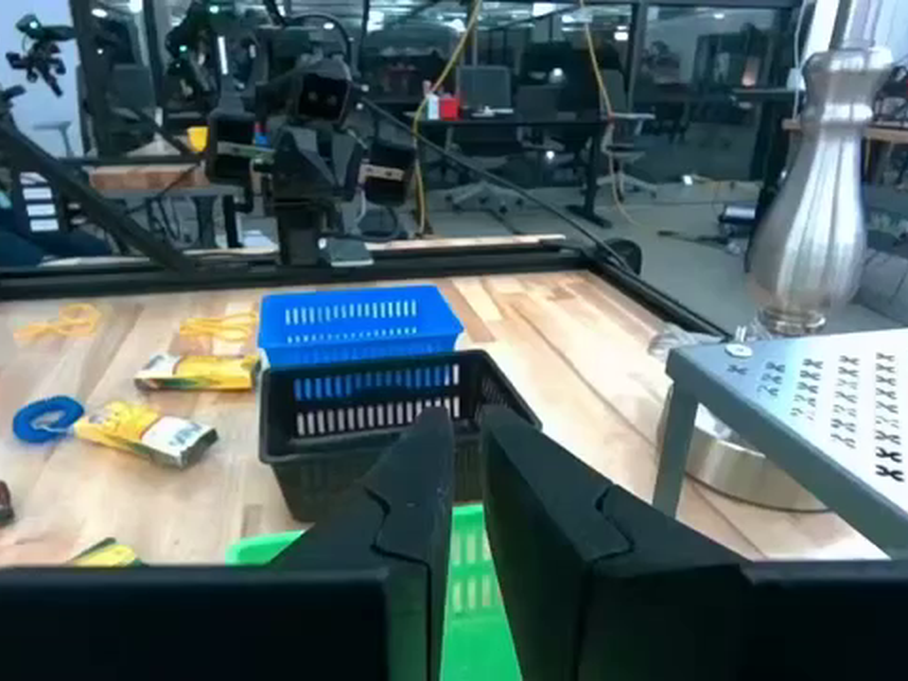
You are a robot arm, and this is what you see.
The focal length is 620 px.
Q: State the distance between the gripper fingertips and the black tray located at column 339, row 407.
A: Around 32.0 centimeters
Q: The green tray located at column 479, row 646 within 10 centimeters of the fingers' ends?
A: No
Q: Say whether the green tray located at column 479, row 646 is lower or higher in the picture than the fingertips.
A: Lower
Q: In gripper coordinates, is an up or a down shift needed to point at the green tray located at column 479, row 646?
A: Down
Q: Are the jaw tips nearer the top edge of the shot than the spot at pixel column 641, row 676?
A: Yes
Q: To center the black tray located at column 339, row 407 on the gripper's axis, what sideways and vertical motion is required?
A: Left 6.5 centimeters, down 13.9 centimeters
